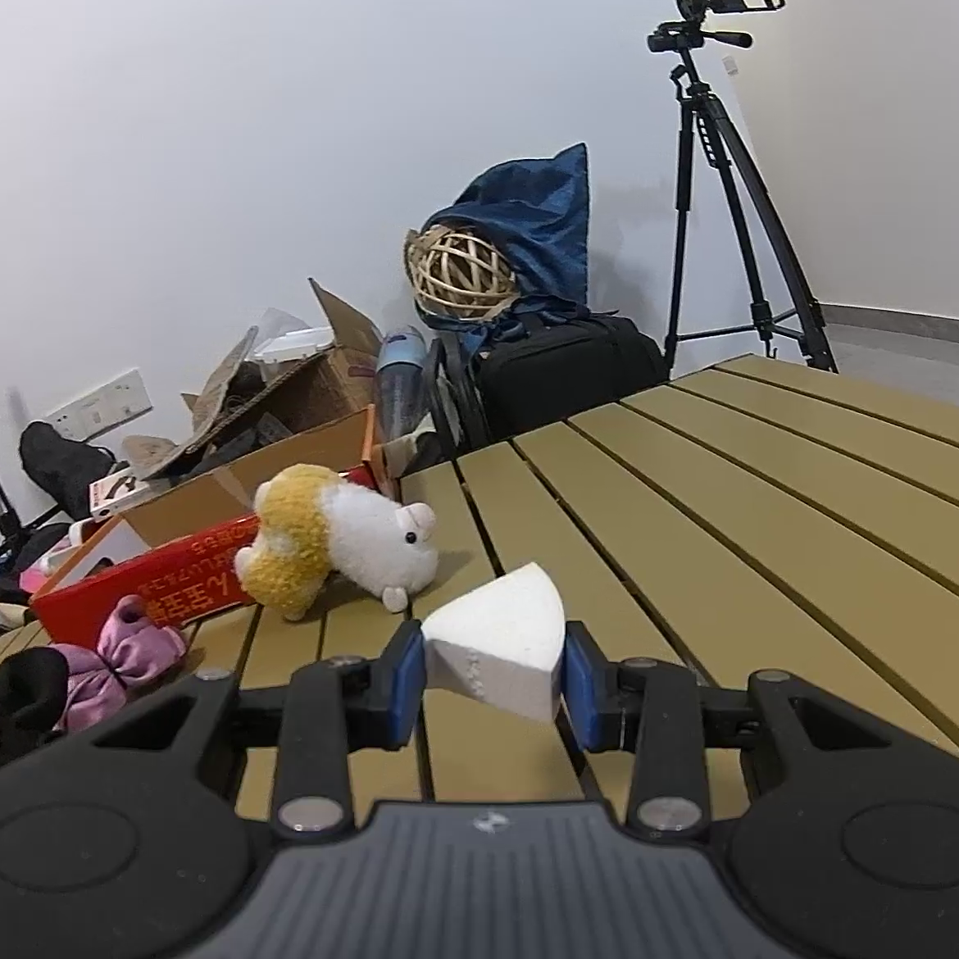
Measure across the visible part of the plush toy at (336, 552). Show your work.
Real span ≈ 11.1 cm
Edges: (259, 528), (429, 583)
Span in the image = √((429 - 259)² + (583 - 528)²) = 179 px
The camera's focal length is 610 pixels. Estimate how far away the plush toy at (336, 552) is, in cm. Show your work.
Depth = focal length · real span / span in the image = 610 · 11.1 / 179 = 37.8 cm
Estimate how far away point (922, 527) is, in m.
0.25
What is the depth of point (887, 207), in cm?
184.7
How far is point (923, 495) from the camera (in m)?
0.28
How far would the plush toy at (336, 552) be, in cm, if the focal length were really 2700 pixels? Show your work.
Depth = focal length · real span / span in the image = 2700 · 11.1 / 179 = 167.4 cm
